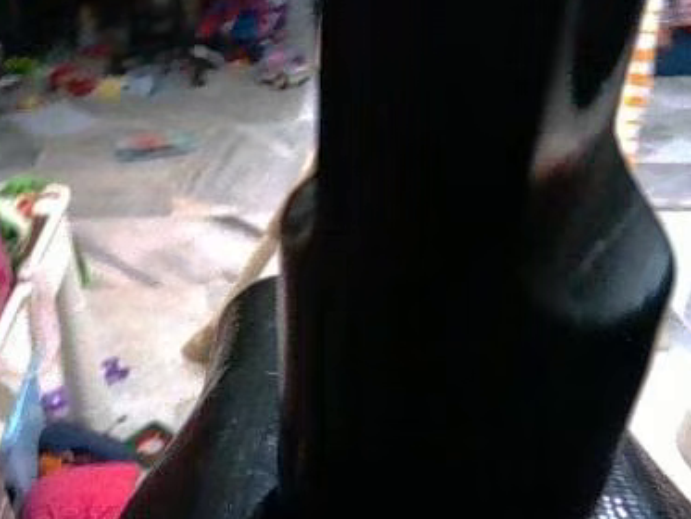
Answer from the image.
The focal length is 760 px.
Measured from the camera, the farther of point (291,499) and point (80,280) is point (80,280).
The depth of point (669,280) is 6.1 centimetres.
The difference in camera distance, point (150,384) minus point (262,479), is 115.9 centimetres.
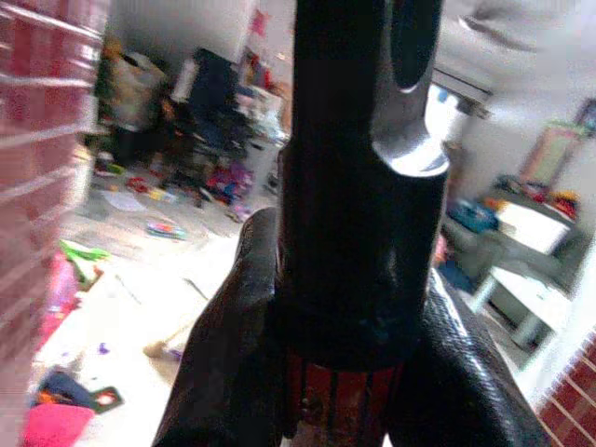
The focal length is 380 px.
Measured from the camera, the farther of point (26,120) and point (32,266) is point (32,266).
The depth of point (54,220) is 42.8 centimetres.
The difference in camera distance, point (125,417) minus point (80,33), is 68.9 centimetres.
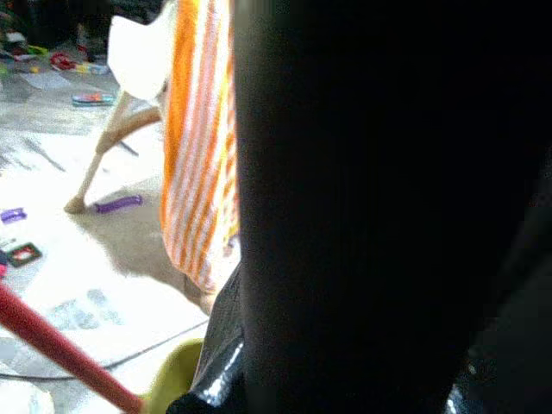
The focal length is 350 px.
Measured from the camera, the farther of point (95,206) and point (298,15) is point (95,206).
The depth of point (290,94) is 5.6 centimetres.
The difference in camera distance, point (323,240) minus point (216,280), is -89.4 centimetres.
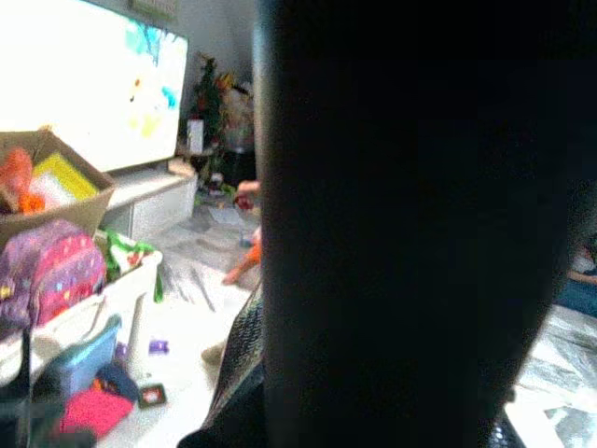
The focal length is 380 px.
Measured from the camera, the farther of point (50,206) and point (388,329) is point (50,206).
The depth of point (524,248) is 5.8 centimetres.
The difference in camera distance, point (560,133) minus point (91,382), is -97.5 centimetres.
